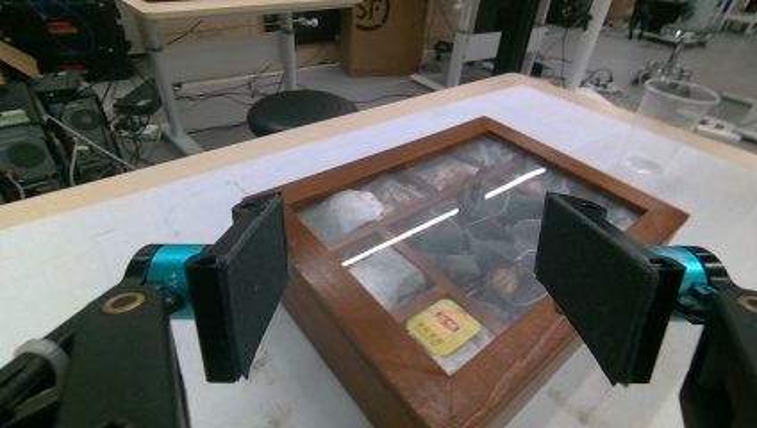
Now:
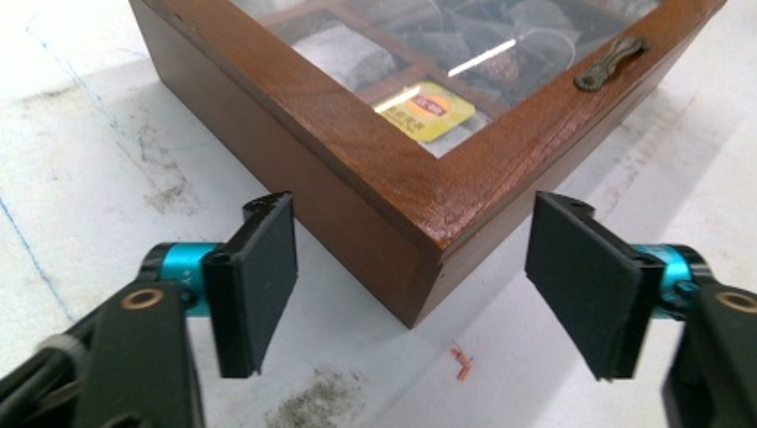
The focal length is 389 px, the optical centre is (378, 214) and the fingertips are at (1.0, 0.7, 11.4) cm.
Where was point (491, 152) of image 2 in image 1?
[492, 366]
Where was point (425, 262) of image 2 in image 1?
out of view
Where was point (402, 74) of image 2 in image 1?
[429, 292]
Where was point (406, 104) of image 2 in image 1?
[431, 320]
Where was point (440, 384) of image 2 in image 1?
out of view
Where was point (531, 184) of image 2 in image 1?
[519, 392]
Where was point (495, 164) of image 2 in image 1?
[493, 377]
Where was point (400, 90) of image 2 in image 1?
[427, 306]
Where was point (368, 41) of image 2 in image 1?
[407, 262]
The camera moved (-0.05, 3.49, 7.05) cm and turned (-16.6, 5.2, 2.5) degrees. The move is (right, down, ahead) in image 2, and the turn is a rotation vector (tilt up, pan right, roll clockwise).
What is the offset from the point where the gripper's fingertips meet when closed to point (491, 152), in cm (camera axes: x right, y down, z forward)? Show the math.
In image 1: (492, 366)
Lens distortion: small
With the camera's turn undone = (492, 366) rotated by (16.6, -5.2, -2.5) degrees = (452, 241)
Parallax in y = 241 - 152 = 89 px
Pixels from centre = 241 - 214 = 27 px
Depth = (focal length * move down - pixels from centre * move ahead) / parallax = (389 * 3.49 - 27 * 7.05) / 89 = (1357.61 - 190.35) / 89 = 1167.26 / 89 = 13.1 cm
Right of the camera = (x - centre x) * depth / focal length = (491 - 378) * 13.1 / 389 = 3.8 cm
Down from the camera = (y - centre y) * depth / focal length = (152 - 214) * 13.1 / 389 = -2.1 cm
Offset = (right, down, depth) - fingertips = (3.8, -2.1, 13.1) - (1.0, 0.7, 11.4) = (2.8, -2.8, 1.7) cm
If I closed now, would that point be between the fingertips? no
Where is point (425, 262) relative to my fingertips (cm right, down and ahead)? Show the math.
In image 1: out of view, so can't triangulate
Depth by eye ≈ 10.9 cm
Right of the camera = (x - centre x) * depth / focal length = (425 - 378) * 10.9 / 389 = 1.3 cm
Down from the camera = (y - centre y) * depth / focal length = (262 - 214) * 10.9 / 389 = 1.3 cm
Offset = (right, down, depth) - fingertips = (1.3, 1.3, 10.9) - (1.0, 0.7, 11.4) = (0.3, 0.6, -0.5) cm
If I closed now, would that point be between the fingertips? yes
